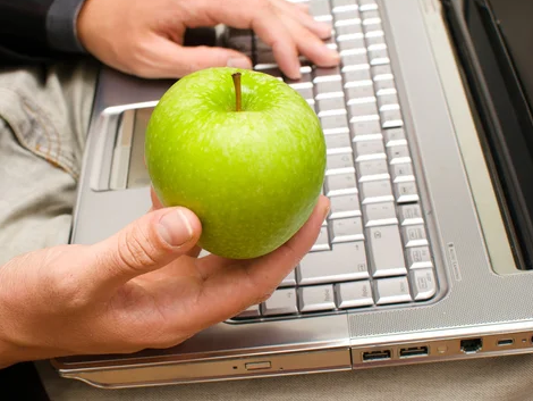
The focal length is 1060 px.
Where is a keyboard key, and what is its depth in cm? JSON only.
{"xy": [335, 265], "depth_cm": 57.5}
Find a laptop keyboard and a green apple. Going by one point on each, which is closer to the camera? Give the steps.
Laptop keyboard: at (356, 176), depth ≈ 61.5 cm
Green apple: at (236, 159), depth ≈ 48.6 cm
Compare the depths: 48.6 < 61.5
Closer to the camera: green apple
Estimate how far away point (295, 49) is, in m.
0.67
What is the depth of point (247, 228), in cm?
50.5
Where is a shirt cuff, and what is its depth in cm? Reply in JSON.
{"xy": [72, 8], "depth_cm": 71.9}
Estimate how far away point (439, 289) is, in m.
0.56
